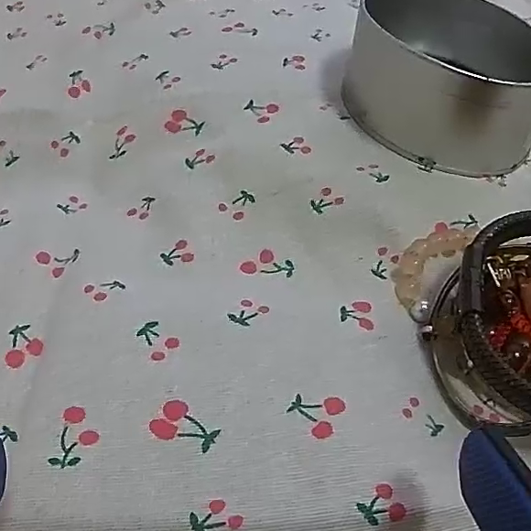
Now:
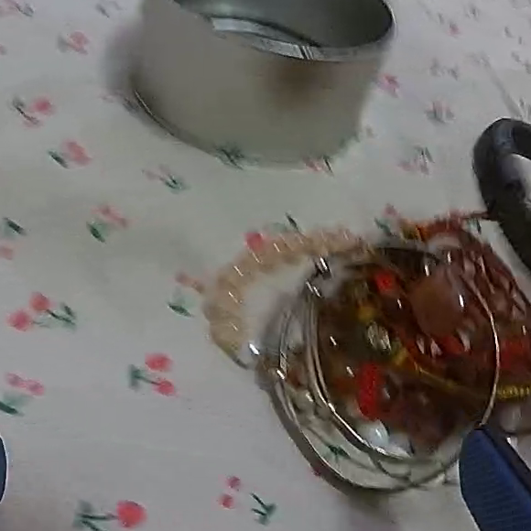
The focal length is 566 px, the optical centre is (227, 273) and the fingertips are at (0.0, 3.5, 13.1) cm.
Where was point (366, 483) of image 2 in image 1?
[505, 427]
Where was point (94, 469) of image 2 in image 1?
[302, 374]
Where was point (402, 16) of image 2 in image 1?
out of view
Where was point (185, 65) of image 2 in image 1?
[394, 85]
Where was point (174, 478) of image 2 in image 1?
[362, 391]
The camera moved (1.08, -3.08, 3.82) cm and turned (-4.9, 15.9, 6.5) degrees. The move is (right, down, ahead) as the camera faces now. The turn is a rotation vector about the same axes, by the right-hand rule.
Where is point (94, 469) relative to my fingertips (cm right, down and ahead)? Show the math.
Match in image 1: (302, 374)
Lens distortion: large, but it has little effect on this depth
Corrected for the turn = (302, 374) rotated by (4.9, -15.9, -6.5) degrees = (152, 324)
Disparity in y = 324 - 469 = -145 px
Pixels from centre = 324 - 273 = 51 px
Depth = (focal length × move down - pixels from centre × move ahead) / disparity = (566 × (-3.08) - 51 × 3.82) / (-145) = (-1743.28 - 194.82) / (-145) = -1938.1 / (-145) = 13.4 cm
Right of the camera ≈ -3.4 cm
Down from the camera ≈ 4.9 cm
Offset = (right, down, depth) - fingertips = (-3.4, 4.9, 13.4) - (0.0, 3.5, 13.1) = (-3.4, 1.4, 0.3) cm
Would the fingertips close on that exact spot? maybe
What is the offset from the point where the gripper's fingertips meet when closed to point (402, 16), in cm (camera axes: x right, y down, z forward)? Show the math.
Match in image 1: out of view, so can't triangulate
Depth ≈ 27.7 cm
Right of the camera ≈ 9.6 cm
Down from the camera ≈ -14.1 cm
Offset = (right, down, depth) - fingertips = (9.6, -14.1, 27.7) - (0.0, 3.5, 13.1) = (9.6, -17.6, 14.6) cm
Would the fingertips close on that exact spot? no
